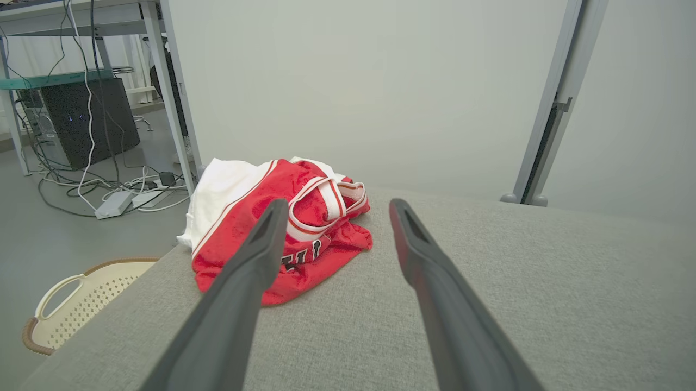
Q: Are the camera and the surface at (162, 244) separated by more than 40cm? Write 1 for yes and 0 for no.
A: 1
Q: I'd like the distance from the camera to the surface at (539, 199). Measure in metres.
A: ~0.759m
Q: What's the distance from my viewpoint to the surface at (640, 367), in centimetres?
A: ~19.3cm
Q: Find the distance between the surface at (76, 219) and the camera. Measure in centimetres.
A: ~104.3cm
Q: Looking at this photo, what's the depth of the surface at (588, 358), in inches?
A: ~8.0in
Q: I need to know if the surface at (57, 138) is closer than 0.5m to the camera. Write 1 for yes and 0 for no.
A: 0
